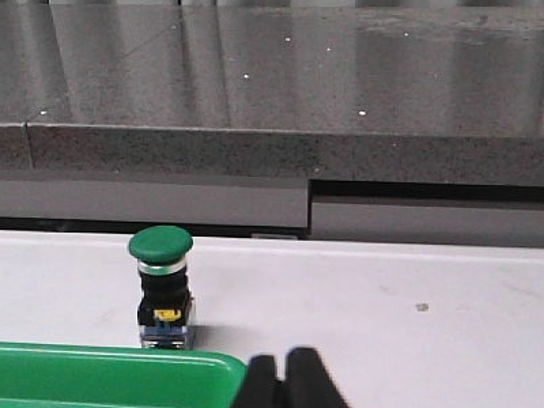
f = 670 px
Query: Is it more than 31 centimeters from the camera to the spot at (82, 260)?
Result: yes
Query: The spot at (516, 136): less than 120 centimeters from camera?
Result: yes
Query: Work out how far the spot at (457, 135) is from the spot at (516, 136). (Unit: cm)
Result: I'd say 4.2 centimeters.
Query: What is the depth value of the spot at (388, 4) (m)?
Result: The spot at (388, 4) sits about 1.079 meters away.
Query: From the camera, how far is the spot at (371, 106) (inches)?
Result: Its depth is about 22.3 inches.
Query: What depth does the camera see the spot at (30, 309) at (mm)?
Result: About 472 millimeters.
